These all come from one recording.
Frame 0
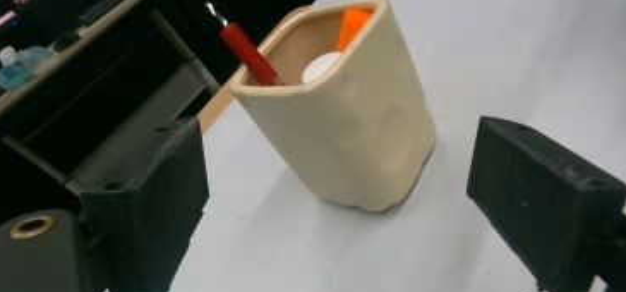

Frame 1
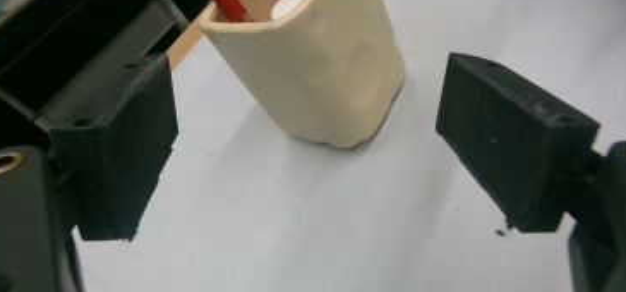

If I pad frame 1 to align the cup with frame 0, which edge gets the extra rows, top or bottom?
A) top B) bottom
A

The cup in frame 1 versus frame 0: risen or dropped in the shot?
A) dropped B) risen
B

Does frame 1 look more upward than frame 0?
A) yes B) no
B

